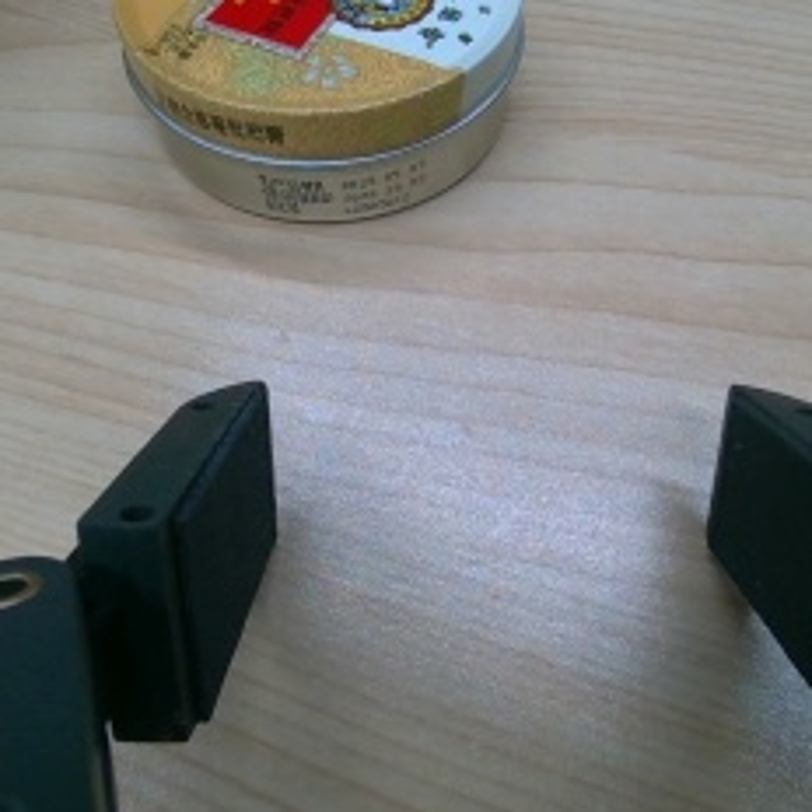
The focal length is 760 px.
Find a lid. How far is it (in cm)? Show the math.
Position in the image: (302, 75)
Edge pixels: (138, 77), (502, 77)
Size in the image = 502 - 138 = 364 px
Real size: about 5.9 cm
Distance = focal length * real size / size in the image = 760 * 5.9 / 364 = 12.3 cm
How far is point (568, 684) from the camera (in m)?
0.097
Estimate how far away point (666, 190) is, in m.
0.139
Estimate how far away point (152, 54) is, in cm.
12.0
